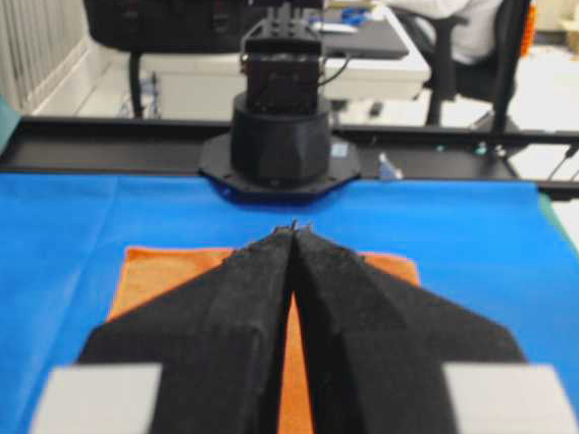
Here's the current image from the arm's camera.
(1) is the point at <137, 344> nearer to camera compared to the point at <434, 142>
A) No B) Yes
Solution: B) Yes
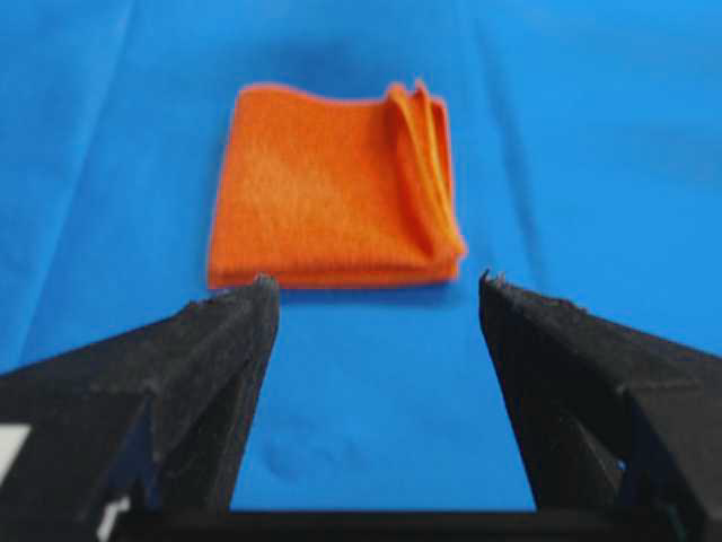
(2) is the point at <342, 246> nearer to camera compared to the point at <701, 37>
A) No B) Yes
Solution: B) Yes
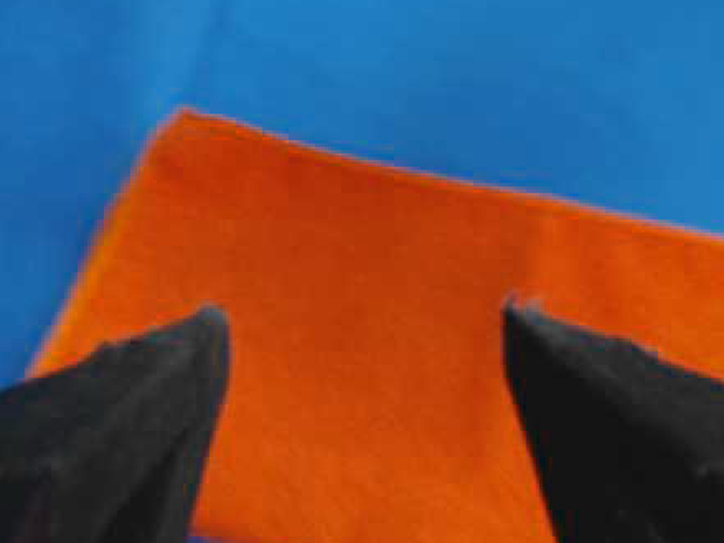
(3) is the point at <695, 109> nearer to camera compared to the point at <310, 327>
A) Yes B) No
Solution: B) No
